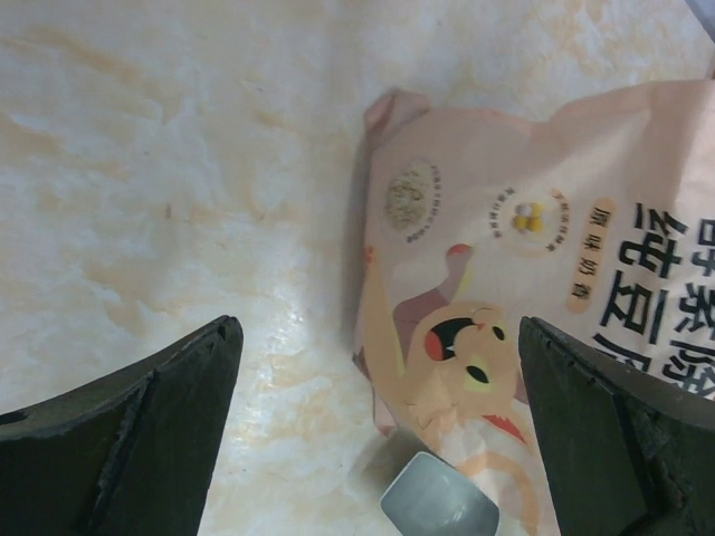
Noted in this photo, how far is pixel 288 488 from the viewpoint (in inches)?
14.31

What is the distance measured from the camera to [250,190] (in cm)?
30.6

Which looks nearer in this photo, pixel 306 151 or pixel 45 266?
pixel 45 266

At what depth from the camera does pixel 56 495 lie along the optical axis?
2.60 inches

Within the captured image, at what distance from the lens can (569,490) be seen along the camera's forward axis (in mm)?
109

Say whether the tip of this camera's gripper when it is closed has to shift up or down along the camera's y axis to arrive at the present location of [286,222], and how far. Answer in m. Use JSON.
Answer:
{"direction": "up", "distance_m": 0.049}

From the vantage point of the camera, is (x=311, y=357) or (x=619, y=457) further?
(x=311, y=357)

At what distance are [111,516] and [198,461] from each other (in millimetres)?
38

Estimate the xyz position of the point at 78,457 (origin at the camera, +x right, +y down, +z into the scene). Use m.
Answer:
(-0.040, 0.027, 0.071)

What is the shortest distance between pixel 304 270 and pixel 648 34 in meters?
0.408

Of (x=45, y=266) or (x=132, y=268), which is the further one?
(x=132, y=268)

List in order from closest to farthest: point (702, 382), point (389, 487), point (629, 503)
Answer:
1. point (629, 503)
2. point (702, 382)
3. point (389, 487)

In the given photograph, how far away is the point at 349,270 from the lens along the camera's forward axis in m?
0.350

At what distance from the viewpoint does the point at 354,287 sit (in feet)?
1.167

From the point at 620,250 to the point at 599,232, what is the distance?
0.038 feet

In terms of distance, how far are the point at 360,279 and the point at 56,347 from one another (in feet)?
0.630

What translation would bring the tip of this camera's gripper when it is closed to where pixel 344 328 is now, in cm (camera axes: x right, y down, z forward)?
(-1.6, 2.6, 20.9)

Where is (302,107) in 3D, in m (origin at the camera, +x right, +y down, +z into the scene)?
(-0.035, -0.103, 0.310)

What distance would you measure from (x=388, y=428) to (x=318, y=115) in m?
0.249

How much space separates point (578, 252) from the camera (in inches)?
8.05

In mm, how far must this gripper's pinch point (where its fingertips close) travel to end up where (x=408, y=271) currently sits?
126

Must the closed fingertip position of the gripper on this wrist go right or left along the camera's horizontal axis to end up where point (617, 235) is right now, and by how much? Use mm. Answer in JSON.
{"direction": "right", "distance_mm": 99}

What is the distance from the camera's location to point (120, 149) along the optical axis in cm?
26.8

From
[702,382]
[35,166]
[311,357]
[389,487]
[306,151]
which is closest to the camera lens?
[702,382]

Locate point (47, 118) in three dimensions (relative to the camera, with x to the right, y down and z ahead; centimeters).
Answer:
(-15.8, -7.6, 25.1)

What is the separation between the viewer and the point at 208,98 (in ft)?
0.932

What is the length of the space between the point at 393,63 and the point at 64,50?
196 millimetres
